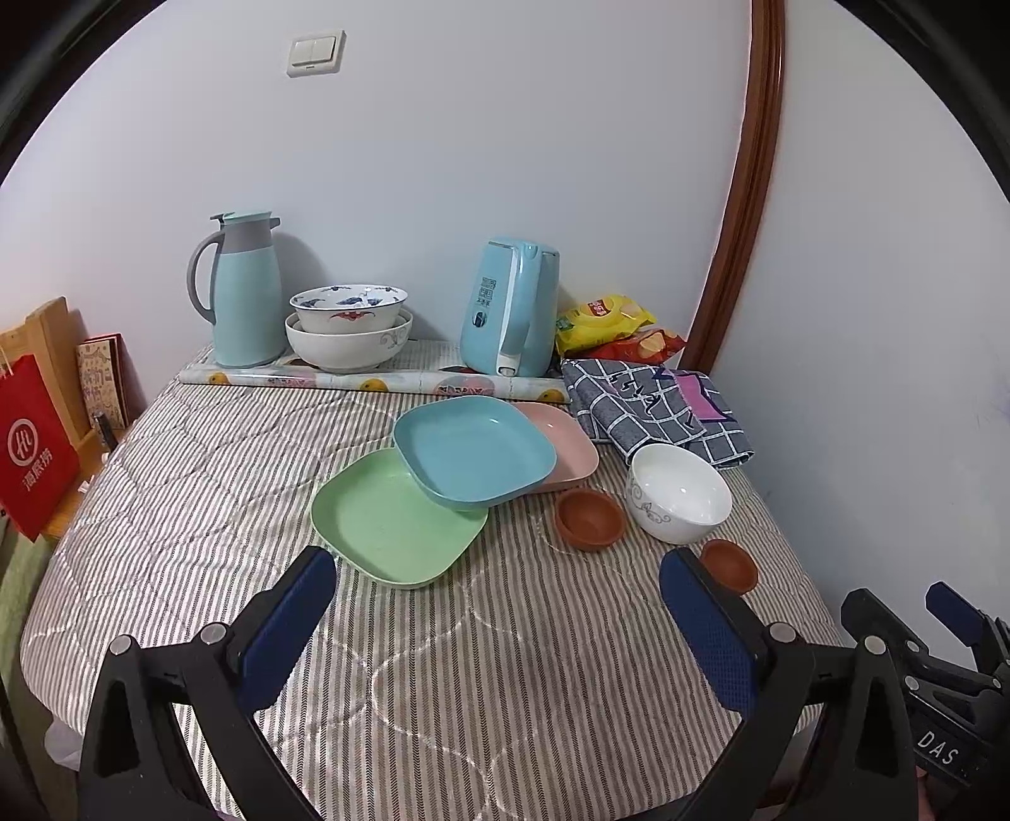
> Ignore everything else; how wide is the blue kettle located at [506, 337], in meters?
0.129 meters.
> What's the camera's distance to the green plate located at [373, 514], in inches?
13.7 inches.
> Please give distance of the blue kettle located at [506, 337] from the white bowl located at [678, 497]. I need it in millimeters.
294 millimeters.
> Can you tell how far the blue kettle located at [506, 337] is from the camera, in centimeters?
49.9 centimeters.
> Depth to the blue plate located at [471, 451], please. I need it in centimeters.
39.3 centimeters.
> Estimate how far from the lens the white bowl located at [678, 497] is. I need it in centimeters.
40.8 centimeters.
